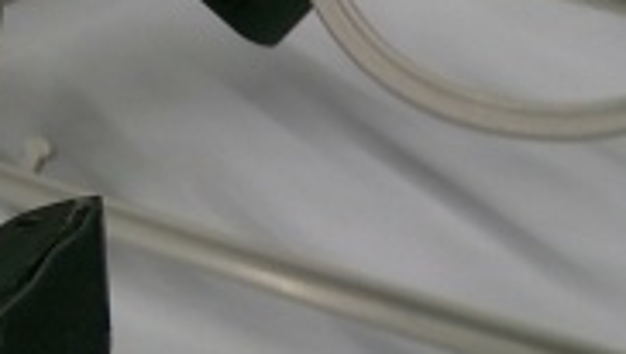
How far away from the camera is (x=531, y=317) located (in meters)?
0.224

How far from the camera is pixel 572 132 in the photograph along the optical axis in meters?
0.196

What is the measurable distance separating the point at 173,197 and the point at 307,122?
2.46 inches

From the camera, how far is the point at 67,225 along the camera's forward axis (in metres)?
0.086

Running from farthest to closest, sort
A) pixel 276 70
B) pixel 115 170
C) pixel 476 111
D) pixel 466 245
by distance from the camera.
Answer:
1. pixel 276 70
2. pixel 115 170
3. pixel 466 245
4. pixel 476 111

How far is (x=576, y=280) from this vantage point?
23.4 cm

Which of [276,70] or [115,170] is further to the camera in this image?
[276,70]

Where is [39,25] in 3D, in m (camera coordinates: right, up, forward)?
(-0.131, 0.072, 0.359)

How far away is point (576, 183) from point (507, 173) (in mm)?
24

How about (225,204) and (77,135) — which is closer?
(225,204)

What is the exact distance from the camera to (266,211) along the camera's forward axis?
0.263 m

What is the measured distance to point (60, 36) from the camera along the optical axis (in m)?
0.351

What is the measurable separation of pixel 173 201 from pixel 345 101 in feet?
0.273

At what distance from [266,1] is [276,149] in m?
0.087

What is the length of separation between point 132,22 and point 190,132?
91 millimetres

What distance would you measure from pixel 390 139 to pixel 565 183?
0.218 feet

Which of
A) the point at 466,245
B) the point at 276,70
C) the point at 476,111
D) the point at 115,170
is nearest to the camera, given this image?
the point at 476,111

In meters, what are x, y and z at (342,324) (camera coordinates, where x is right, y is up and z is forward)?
(0.009, -0.045, 0.227)

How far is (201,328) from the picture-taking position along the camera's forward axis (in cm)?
22.9

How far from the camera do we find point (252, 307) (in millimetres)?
233

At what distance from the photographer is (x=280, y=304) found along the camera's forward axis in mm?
234

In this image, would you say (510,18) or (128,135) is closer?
(128,135)

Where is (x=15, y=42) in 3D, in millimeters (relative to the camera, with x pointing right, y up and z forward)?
(-139, 63, 350)
